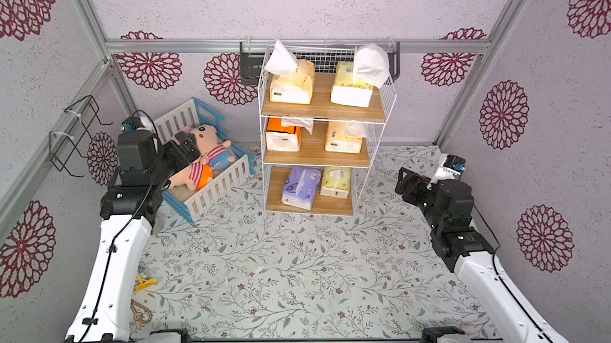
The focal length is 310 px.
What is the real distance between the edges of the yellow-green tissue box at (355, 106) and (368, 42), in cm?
15.9
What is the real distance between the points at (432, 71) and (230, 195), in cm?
82.1
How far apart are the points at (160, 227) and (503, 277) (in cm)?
89.6
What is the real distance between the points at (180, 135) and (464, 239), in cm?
60.5
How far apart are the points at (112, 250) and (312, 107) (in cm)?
52.0
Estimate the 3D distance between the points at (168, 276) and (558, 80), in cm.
114.6
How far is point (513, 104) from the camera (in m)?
0.90
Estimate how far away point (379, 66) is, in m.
0.72
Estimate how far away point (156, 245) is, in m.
0.96
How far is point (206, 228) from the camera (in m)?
1.00
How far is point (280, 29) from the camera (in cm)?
93.3
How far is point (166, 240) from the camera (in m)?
0.98
